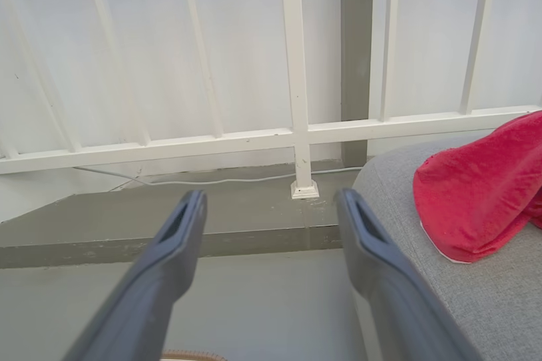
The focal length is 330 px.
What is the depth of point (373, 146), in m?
1.01
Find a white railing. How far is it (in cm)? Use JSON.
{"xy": [304, 134], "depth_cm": 79.4}
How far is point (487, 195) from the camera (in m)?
0.29
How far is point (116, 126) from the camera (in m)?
1.08
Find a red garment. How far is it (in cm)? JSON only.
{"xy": [533, 174], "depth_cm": 25.6}
